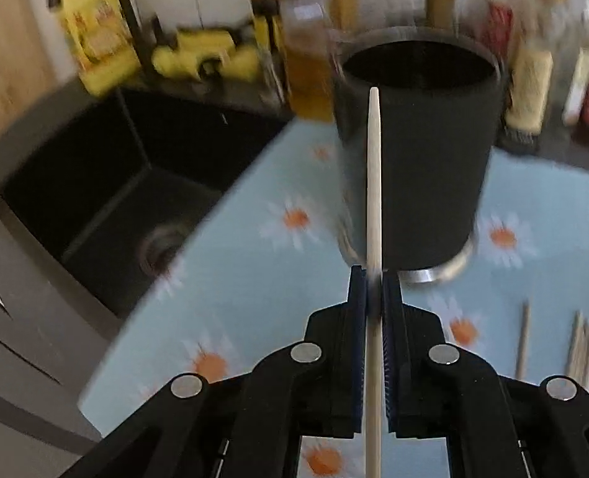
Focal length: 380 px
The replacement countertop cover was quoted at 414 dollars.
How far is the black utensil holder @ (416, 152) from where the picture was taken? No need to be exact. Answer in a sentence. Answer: From where the picture was taken, the black utensil holder @ (416, 152) is about 20cm away.
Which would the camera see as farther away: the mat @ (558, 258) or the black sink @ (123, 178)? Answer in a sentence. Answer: Checking the mat @ (558, 258) against the black sink @ (123, 178), the farther from the camera turns out to be the black sink.
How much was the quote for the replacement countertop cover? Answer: 414 dollars
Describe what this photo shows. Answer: A black gripper holds a thin pale stick upright above a light blue surface with a daisy pattern. A dark round container stands behind it, and a black sink is on the left. Bottles and some yellow items are blurred in the background.
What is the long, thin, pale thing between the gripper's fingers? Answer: A wooden chopstick or stick
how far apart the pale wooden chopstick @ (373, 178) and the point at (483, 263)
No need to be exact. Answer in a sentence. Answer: The pale wooden chopstick @ (373, 178) and the point at (483, 263) are 20cm apart.
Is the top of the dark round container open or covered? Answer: The top of the container is open.
